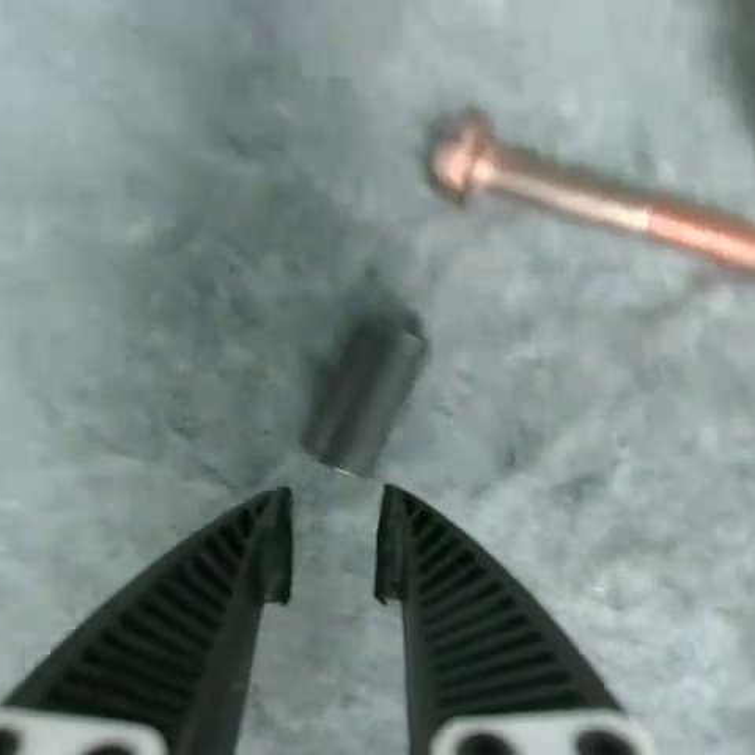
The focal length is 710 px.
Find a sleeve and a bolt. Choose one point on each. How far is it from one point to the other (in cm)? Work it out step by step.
Sleeve: pixel (362, 395), depth ≈ 15.6 cm
Bolt: pixel (603, 195), depth ≈ 15.2 cm
Difference in the image plane ≈ 6.7 cm
Depth difference = 15.6 − 15.2 = 0.4 cm
Distance = √(difference in the image plane² + depth difference²) = √(6.7² + 0.4²) = 6.7 cm
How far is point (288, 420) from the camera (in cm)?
17.1
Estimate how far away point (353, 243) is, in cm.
17.0
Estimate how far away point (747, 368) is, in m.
0.152
